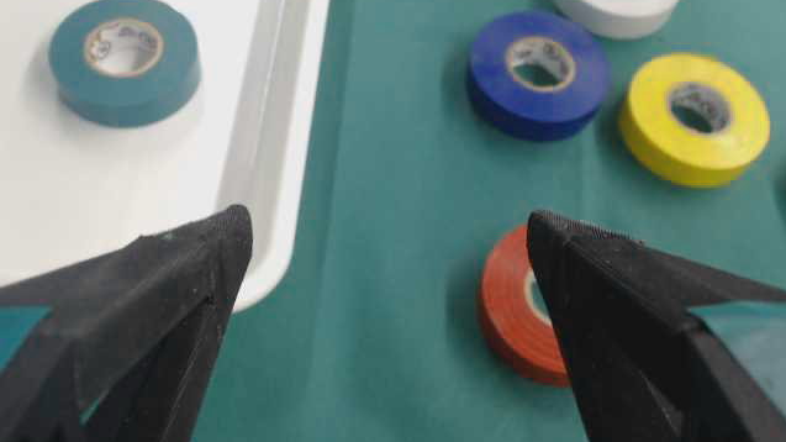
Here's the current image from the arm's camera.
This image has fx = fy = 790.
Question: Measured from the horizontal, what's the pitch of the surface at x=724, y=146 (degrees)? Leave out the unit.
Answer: 1

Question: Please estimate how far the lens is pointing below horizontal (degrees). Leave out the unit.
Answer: 60

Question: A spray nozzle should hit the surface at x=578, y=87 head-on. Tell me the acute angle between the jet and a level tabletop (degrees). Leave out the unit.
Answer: 87

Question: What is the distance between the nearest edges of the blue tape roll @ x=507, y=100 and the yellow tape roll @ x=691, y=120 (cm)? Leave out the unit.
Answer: 1.0

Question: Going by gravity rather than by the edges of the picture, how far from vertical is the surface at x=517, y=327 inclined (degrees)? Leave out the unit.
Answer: 88

